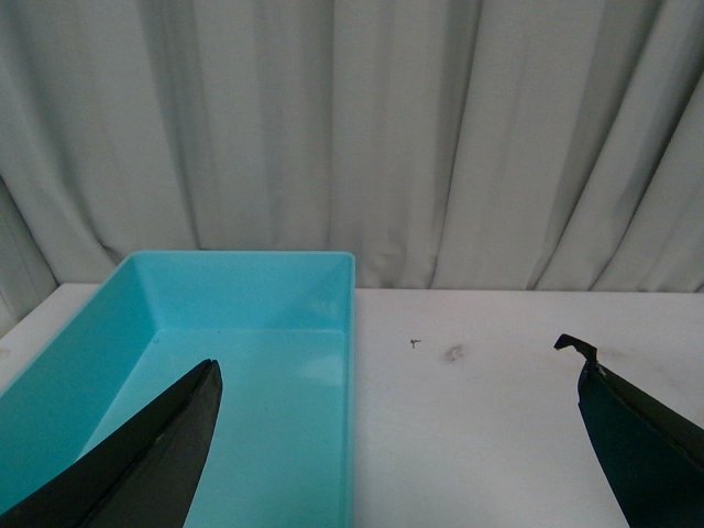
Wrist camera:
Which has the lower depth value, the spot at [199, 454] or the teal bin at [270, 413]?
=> The spot at [199, 454].
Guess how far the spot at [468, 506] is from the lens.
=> 34.1 centimeters.
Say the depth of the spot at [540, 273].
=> 58.3 centimeters.
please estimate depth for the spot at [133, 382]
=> 44.6 centimeters.
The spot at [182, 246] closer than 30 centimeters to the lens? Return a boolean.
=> False
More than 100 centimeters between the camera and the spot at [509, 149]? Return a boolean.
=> False
